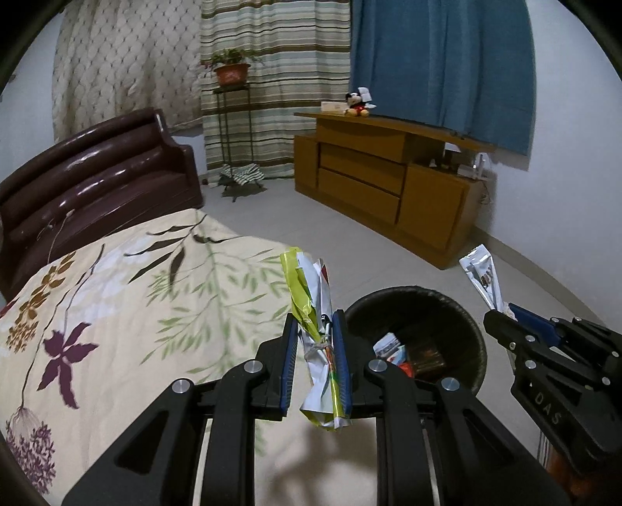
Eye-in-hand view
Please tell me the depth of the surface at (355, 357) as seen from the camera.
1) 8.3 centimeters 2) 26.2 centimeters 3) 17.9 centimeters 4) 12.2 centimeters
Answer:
1)
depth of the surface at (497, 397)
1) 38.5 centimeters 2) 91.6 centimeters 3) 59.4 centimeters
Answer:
3)
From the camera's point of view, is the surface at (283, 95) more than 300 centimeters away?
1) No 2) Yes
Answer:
1)
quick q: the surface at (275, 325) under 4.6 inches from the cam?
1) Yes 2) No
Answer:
2)
